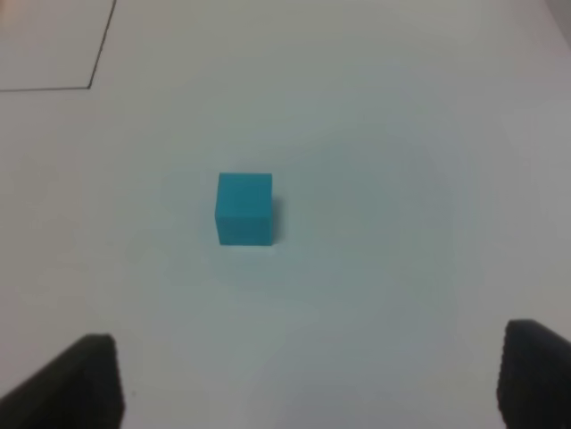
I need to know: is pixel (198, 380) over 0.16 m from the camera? yes
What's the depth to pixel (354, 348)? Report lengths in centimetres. approximately 33.7 cm
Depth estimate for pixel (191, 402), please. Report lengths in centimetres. approximately 31.8 cm
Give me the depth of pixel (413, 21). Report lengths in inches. approximately 22.4 in
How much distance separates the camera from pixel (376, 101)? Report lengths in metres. approximately 0.489 m
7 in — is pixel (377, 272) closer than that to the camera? no
